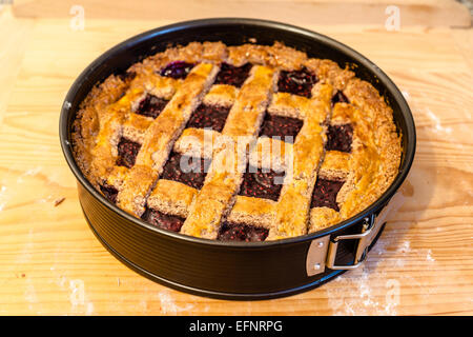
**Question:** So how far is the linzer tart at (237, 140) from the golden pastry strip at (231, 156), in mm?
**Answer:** 17 mm

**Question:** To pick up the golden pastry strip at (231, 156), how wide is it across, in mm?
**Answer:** 25 mm

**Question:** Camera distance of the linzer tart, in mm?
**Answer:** 613 mm

